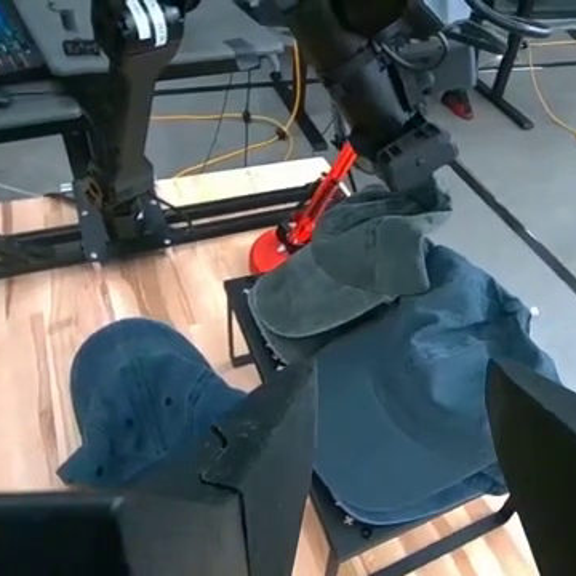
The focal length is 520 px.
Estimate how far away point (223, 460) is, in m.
0.06
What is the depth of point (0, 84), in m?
0.97
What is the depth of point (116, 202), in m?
0.73
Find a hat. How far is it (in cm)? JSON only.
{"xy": [152, 397], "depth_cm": 60.5}
